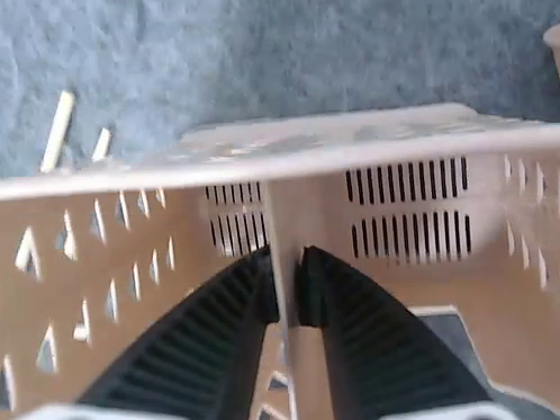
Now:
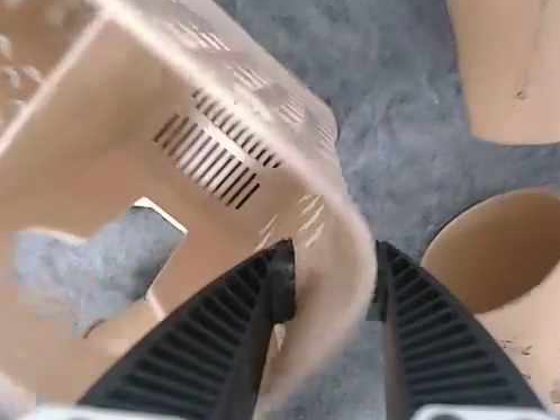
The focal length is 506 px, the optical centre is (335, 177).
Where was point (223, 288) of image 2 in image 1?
on the gripper
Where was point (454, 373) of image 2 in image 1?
on the gripper
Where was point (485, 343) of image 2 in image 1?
on the gripper
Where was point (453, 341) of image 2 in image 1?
on the gripper
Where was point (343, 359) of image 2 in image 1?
out of view
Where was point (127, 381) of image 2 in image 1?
on the gripper
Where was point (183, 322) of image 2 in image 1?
on the gripper
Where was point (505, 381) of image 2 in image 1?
on the gripper
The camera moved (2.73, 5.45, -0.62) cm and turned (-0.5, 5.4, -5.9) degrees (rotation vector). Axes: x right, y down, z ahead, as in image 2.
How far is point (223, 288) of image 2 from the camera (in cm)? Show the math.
In image 1: it moves with the camera, so can't triangulate
Depth ≈ 11.1 cm
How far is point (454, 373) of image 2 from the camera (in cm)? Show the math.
In image 1: it moves with the camera, so can't triangulate
Depth ≈ 8.8 cm
